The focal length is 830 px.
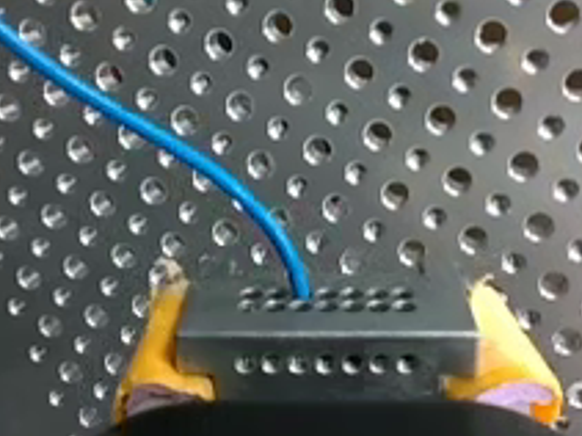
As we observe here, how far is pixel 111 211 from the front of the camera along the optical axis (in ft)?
0.953

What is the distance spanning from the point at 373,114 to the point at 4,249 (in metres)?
0.147

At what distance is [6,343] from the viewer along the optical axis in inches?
12.69

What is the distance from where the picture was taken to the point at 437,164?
255 millimetres

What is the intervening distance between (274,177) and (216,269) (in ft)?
0.134

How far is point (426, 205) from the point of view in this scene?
0.856ft

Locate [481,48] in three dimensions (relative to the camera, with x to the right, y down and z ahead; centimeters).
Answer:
(5.5, -4.9, 23.9)

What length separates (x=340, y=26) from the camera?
246 mm

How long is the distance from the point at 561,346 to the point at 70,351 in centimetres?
17.8

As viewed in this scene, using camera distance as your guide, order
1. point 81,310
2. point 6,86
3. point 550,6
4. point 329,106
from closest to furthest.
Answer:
point 550,6, point 329,106, point 6,86, point 81,310

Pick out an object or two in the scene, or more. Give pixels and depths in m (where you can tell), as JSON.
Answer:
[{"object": "connector", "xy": [326, 332], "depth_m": 0.109}, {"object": "blue cable", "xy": [70, 84]}]

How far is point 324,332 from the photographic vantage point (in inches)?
4.28

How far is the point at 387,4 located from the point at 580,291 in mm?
108

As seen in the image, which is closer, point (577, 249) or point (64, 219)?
point (577, 249)

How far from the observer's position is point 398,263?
10.66 inches

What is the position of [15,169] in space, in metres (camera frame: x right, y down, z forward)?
(-0.096, -0.017, 0.292)

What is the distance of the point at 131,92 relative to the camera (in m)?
0.271

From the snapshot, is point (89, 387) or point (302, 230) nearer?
point (302, 230)
